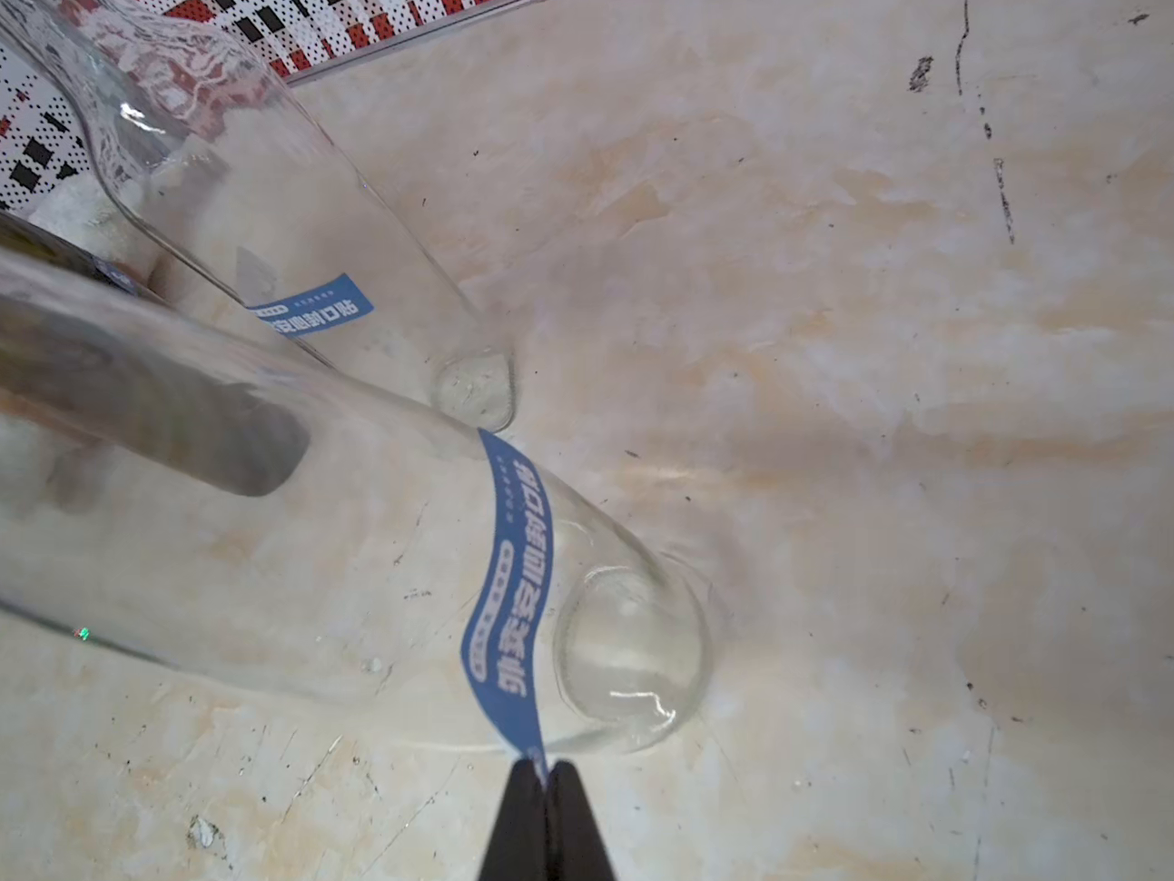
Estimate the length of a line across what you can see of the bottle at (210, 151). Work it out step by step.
Physical size ~ 6.4 cm
Edges: (133, 219), (284, 86)
Size in the image = sqrt((284 - 133)**2 + (219 - 86)**2) = 201 px
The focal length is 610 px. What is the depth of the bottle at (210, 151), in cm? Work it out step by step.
Depth = focal length * physical size / size in the image = 610 * 6.4 / 201 = 19.4 cm
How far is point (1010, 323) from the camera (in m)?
0.242
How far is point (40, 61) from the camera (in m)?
0.169
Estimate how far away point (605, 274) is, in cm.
34.0
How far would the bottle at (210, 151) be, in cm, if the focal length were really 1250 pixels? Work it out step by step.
Depth = focal length * physical size / size in the image = 1250 * 6.4 / 201 = 39.8 cm
